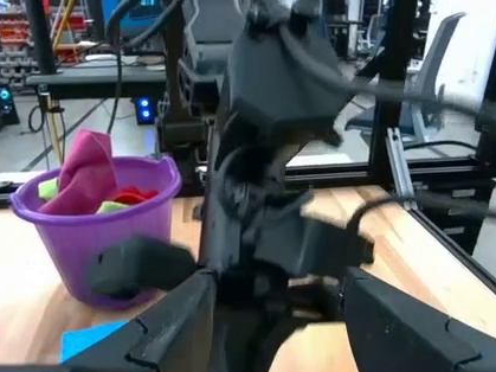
From the camera's perspective, if the gripper moves sideways to knock the blue sponge near (78, 339) aside, is the gripper side farthest from the blue sponge near (78, 339) its right or left?
Answer: Right.
Starting from the middle of the photo, should the arm slide right or left to touch the blue sponge near (78, 339)?
Answer: Left.
